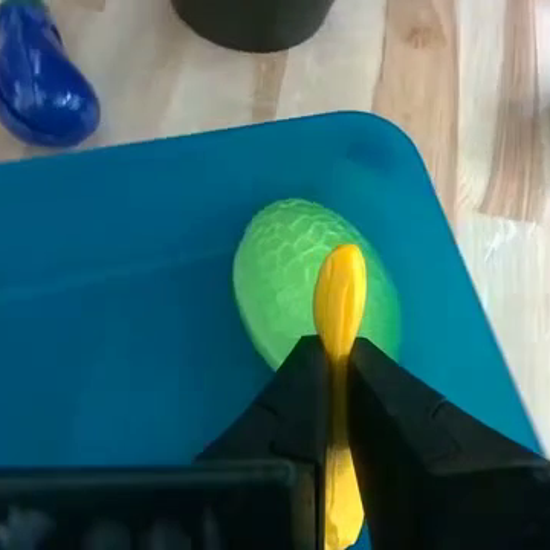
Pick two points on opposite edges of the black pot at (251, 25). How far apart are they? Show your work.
Actual size ≈ 6.2 cm
Opposite edges: (188, 25), (320, 25)
Apparent size = 320 - 188 = 132 px
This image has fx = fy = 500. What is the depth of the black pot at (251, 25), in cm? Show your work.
Distance from the camera = focal length · actual size / apparent size = 500 · 6.2 / 132 = 23.5 cm
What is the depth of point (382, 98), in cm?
23.9
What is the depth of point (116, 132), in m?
0.210
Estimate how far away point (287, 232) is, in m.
0.153
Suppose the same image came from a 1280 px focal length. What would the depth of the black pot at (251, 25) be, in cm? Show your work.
Distance from the camera = focal length · actual size / apparent size = 1280 · 6.2 / 132 = 60.1 cm
